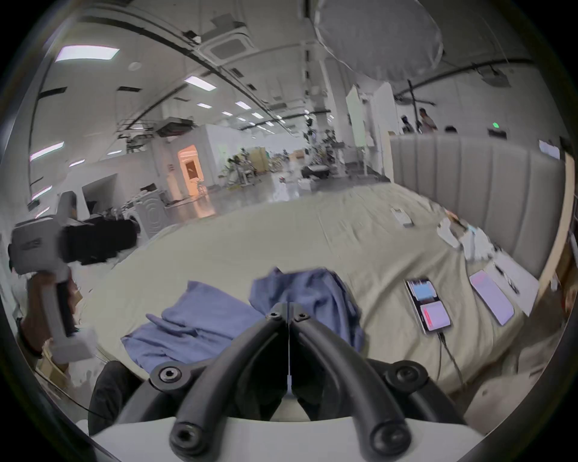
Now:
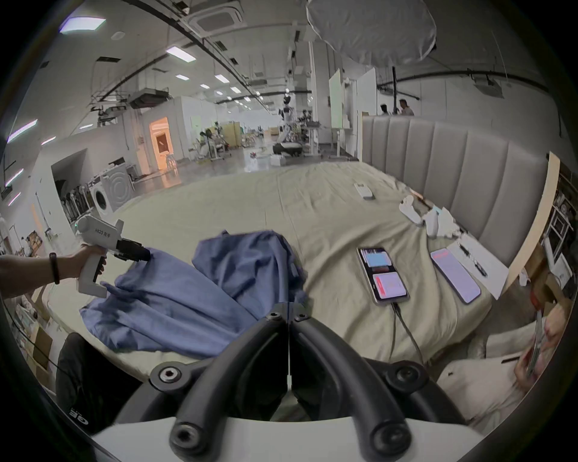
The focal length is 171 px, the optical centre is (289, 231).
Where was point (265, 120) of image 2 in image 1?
[289, 143]
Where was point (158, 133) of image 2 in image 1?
[187, 161]
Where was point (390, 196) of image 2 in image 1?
[427, 219]
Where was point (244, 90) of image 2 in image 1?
[265, 115]
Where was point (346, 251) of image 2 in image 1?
[395, 285]
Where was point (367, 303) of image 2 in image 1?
[417, 335]
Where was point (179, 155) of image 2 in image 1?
[209, 182]
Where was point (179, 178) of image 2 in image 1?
[211, 204]
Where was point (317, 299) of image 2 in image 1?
[373, 334]
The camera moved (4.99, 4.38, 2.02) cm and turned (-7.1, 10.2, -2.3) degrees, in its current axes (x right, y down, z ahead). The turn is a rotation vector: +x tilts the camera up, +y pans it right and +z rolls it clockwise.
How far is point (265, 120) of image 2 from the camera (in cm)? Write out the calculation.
Match in image 1: (289, 143)
Lens distortion: too large to triangulate
Depth ~ 636.3 cm
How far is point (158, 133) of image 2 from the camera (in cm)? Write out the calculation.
Match in image 1: (187, 161)
Lens distortion: too large to triangulate
Depth ~ 527.1 cm
